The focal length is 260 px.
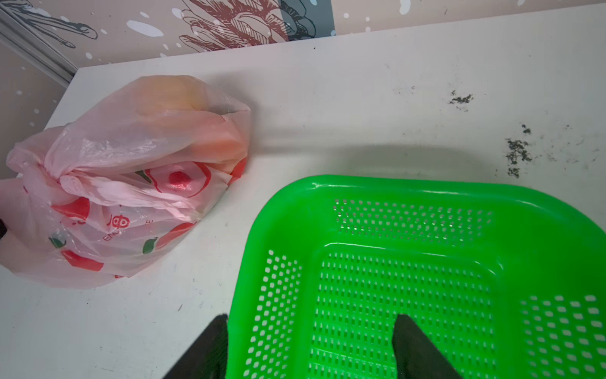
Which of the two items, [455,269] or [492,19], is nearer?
[455,269]

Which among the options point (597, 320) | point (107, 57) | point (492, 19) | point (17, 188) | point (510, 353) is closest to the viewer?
point (597, 320)

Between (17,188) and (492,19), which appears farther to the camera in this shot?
(492,19)

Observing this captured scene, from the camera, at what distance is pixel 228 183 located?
0.36 meters

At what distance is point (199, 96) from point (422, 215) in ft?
0.97

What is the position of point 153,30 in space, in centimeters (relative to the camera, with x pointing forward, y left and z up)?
(50.1, 29.2, 29.0)

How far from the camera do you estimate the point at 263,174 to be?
366 millimetres

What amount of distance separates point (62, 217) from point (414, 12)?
0.52m

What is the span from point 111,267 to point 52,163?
0.366 ft

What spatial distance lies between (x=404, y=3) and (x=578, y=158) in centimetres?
30.3

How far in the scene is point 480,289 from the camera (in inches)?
9.85

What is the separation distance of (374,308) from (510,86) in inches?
12.32

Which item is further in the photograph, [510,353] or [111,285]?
[111,285]

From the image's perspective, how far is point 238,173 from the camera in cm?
36.6

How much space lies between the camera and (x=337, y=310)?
0.901 ft

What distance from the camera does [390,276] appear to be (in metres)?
0.27

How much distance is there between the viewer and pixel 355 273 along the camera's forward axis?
0.28 meters

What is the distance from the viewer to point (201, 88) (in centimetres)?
33.6

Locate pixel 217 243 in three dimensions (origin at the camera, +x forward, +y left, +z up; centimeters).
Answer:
(34.5, 11.3, -6.6)

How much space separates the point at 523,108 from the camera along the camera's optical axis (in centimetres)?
30.4

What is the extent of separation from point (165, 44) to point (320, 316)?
0.56 m

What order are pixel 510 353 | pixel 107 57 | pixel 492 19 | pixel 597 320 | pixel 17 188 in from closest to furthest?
1. pixel 597 320
2. pixel 510 353
3. pixel 17 188
4. pixel 492 19
5. pixel 107 57

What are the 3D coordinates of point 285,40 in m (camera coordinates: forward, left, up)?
(0.474, 0.033, 0.260)
